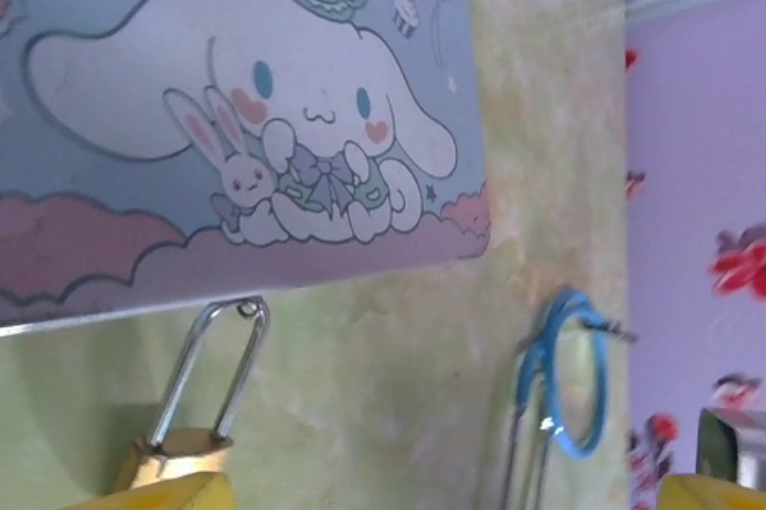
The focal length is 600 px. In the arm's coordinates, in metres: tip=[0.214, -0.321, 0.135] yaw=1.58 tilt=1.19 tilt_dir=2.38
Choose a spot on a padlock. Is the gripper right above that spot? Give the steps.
Padlock: at (168, 454)
Where the gripper would land: (49, 438)
Gap right in the image ≈ 0.021 m
Gap up in the image ≈ -0.004 m
Image right, in the arm's axes = (cos(yaw), sin(yaw)) = (cos(1.58), sin(1.58)) = (-0.009, 1.000)
Image up, in the arm's axes = (-sin(yaw), cos(yaw)) = (-1.000, -0.009)
Move = gap right × image right + gap up × image up = 0.021 × (-0.009, 1.000) + (-0.004) × (-1.000, -0.009) = (0.004, 0.021) m
Target = tip + move = (0.214, -0.321) + (0.004, 0.021) = (0.218, -0.300) m
Length of the move = √(0.004² + 0.021²) = 0.021 m
Lined up (within 0.02 m)? 0.021 ≥ 0.02, so no
